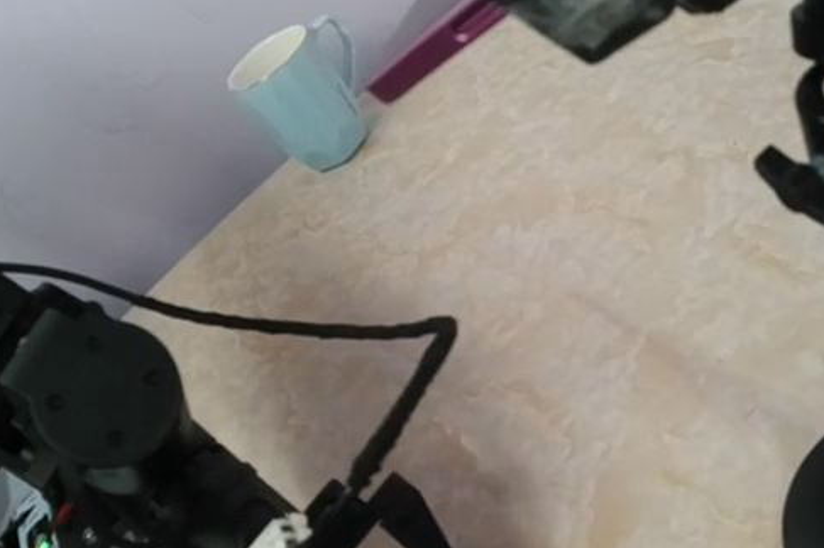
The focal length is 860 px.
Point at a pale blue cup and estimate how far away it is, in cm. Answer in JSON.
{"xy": [286, 82], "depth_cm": 66.5}
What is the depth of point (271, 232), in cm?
73.7
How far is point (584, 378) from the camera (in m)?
0.46
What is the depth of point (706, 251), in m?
0.47
